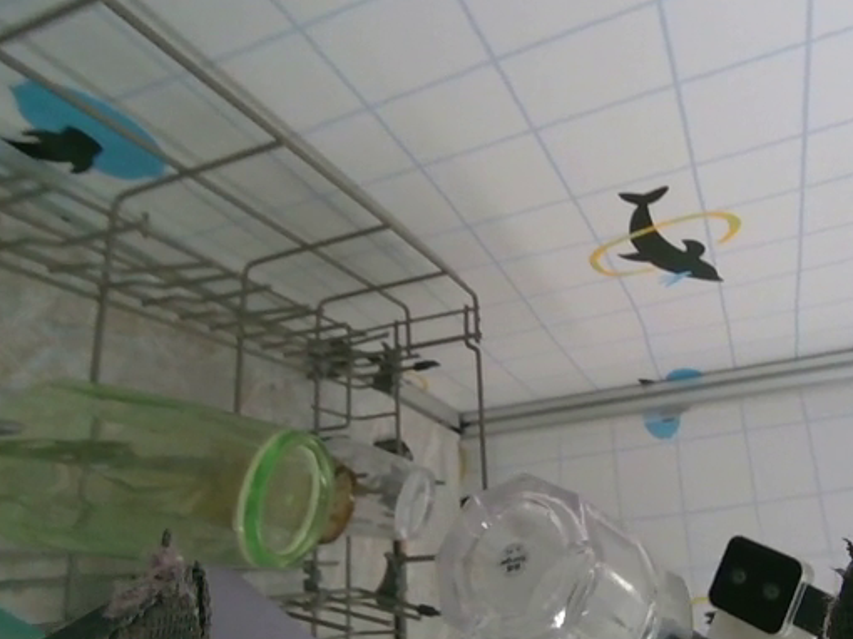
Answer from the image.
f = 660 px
Along the tool's pointing axis, how far past the tip is the rack located at (x=99, y=243)? Answer: Roughly 34.2cm ahead of the tips.
how far left or right do the fingers have to go to be in line with the rack located at (x=99, y=243) Answer: Should be 27.0cm left.
